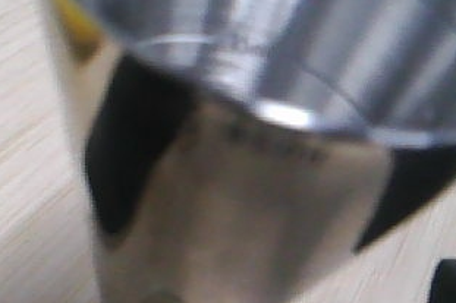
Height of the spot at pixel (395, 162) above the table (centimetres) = 11
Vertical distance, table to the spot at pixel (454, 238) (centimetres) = 0
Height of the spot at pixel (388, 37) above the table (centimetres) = 10
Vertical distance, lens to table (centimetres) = 14
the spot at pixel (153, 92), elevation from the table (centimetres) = 11
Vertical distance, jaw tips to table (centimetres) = 5
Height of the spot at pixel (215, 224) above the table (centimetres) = 10
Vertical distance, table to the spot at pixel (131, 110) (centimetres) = 11
